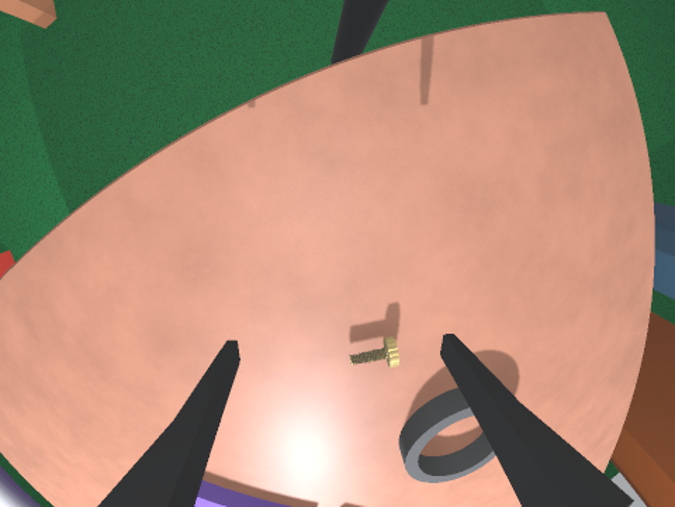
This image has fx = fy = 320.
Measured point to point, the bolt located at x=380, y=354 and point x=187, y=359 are 12.9 cm apart.
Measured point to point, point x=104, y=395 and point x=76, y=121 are 127.8 cm apart.
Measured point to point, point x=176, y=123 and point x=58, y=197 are 65.7 cm apart.
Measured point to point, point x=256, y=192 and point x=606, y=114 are 27.0 cm apart.
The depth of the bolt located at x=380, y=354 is 18.7 cm.
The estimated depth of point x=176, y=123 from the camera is 95.1 cm.
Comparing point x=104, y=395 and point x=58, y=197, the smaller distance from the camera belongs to point x=104, y=395.
